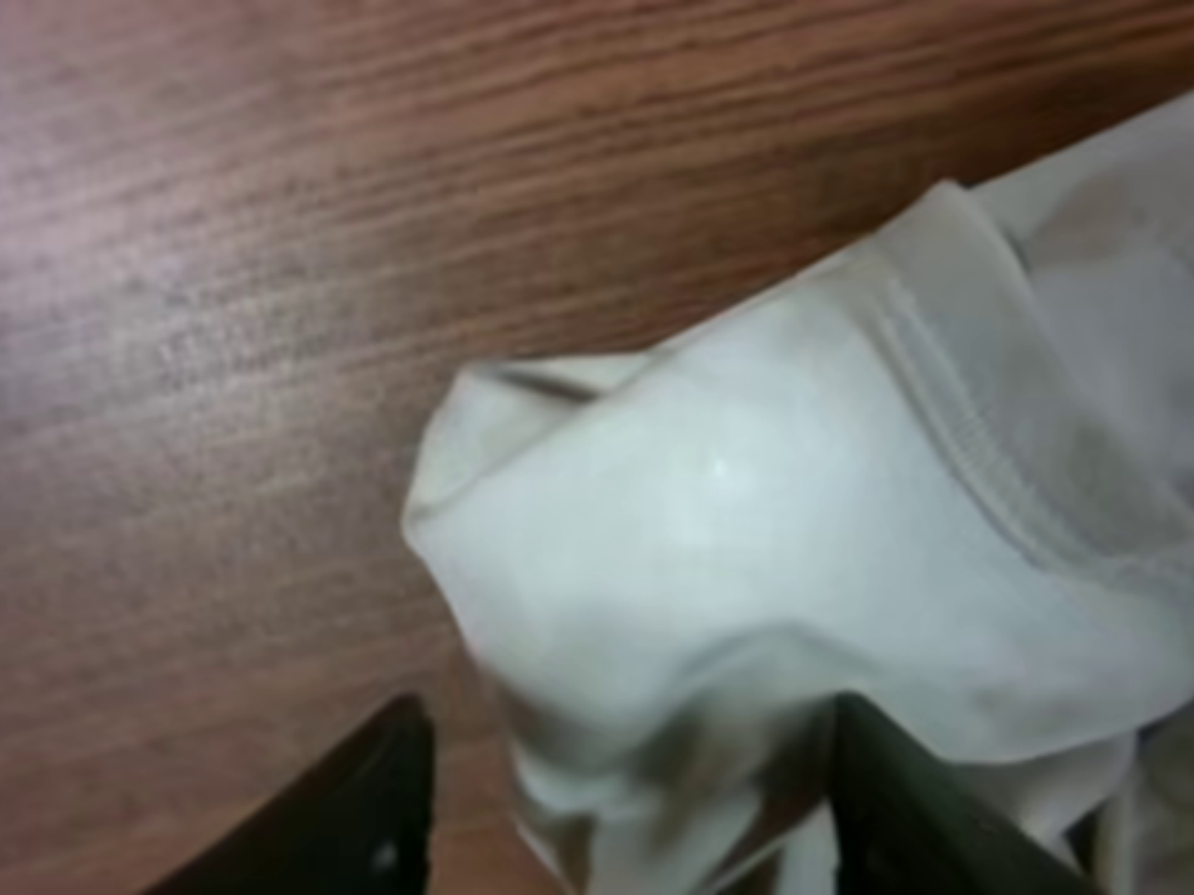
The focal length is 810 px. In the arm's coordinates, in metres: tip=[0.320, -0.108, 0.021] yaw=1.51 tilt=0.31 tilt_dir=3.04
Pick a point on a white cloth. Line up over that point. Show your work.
White cloth: pixel (1038, 446)
Where the gripper would land: (629, 692)
Offset right in the image ≈ 0.049 m
Offset up in the image ≈ 0.035 m
Image right, in the arm's axes = (cos(yaw), sin(yaw)) = (cos(1.51), sin(1.51)) = (0.061, 0.998)
Image up, in the arm's axes = (-sin(yaw), cos(yaw)) = (-0.998, 0.061)
Move = offset right · image right + offset up · image up = 0.049 · (0.061, 0.998) + 0.035 · (-0.998, 0.061) = (-0.032, 0.051) m
Goal = tip + move = (0.320, -0.108) + (-0.032, 0.051) = (0.288, -0.057) m
Distance to move = √((-0.032)² + 0.051²) = 0.060 m
Lined up before the move (within 0.02 m)? 0.060 ≥ 0.02, so no
